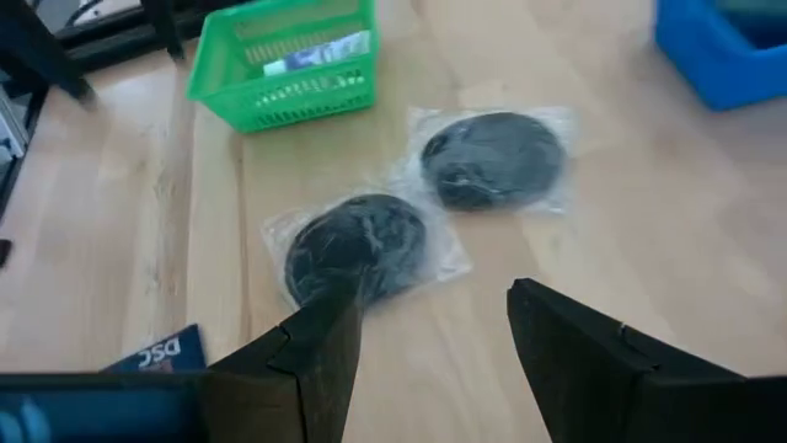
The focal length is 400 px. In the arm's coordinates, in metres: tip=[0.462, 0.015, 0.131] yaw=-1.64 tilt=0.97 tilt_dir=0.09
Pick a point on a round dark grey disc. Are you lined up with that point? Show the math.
Round dark grey disc: at (493, 159)
Spot straight below the gripper: (468, 390)
Error right in the picture: about 0.032 m
Error up in the picture: about 0.146 m
Picture right, in the arm's axes = (cos(yaw), sin(yaw)) = (cos(-1.64), sin(-1.64)) = (-0.069, -0.998)
Picture up, in the arm's axes = (-sin(yaw), cos(yaw)) = (0.998, -0.069)
Move = error right * picture right + error up * picture up = 0.032 * (-0.069, -0.998) + 0.146 * (0.998, -0.069) = (0.144, -0.042) m
Target = tip + move = (0.462, 0.015) + (0.144, -0.042) = (0.606, -0.027) m
Length of the move = sqrt(0.144^2 + (-0.042)^2) = 0.150 m
Lined up (within 0.02 m)? 0.150 >= 0.02, so no
